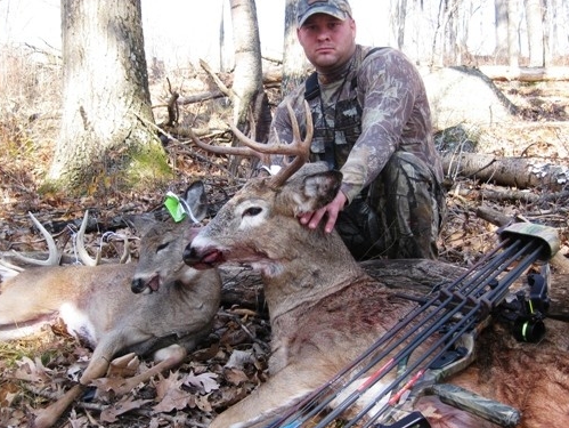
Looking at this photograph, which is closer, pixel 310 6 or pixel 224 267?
pixel 310 6

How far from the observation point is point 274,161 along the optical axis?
4304mm

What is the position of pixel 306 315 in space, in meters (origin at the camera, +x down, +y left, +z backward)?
(0.55, -0.12, -3.57)

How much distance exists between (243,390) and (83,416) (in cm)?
88

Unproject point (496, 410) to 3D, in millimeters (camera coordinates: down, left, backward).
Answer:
(787, -850, -2638)

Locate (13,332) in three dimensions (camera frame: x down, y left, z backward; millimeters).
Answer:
(870, 1993, -4724)

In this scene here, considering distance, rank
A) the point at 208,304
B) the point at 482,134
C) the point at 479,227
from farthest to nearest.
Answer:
the point at 482,134 > the point at 479,227 > the point at 208,304

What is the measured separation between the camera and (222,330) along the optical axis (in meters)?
4.60

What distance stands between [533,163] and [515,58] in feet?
47.7

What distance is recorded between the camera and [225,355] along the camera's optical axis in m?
4.20

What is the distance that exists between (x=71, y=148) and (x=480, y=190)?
169 inches

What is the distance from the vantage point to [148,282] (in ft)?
13.9

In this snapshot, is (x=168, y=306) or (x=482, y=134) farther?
(x=482, y=134)

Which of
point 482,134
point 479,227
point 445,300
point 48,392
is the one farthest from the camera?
point 482,134

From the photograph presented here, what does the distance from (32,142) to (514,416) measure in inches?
284

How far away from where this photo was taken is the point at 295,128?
3.34 metres

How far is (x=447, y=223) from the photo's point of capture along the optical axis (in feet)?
18.0

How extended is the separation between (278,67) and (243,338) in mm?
8326

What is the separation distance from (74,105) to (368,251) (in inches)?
163

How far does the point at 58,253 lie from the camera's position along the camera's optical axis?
17.7ft

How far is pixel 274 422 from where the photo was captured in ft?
9.38

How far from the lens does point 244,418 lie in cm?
294

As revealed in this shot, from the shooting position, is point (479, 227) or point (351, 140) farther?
point (479, 227)
